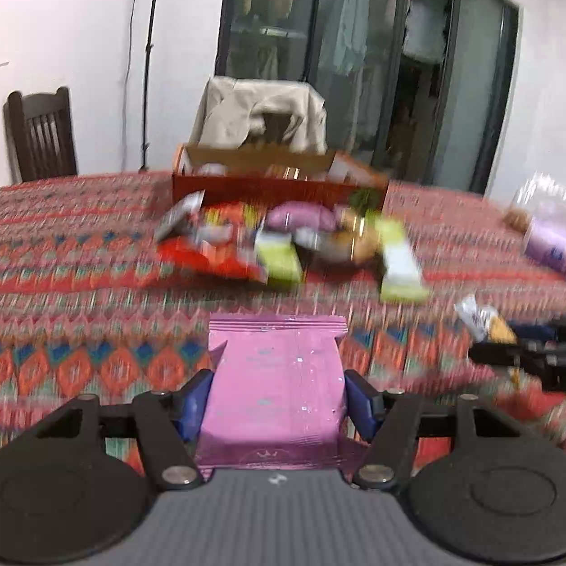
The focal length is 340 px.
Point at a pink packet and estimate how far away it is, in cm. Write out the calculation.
Location: (275, 403)
Opposite edges: (210, 390), (344, 392)
Size in the image = √((344 − 210)² + (392 − 390)²) = 134 px
Physical size ≈ 5.1 cm
Depth = focal length × physical size / size in the image = 340 × 5.1 / 134 = 12.9 cm
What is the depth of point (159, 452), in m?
0.066
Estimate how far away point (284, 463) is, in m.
0.106
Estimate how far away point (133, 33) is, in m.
1.210
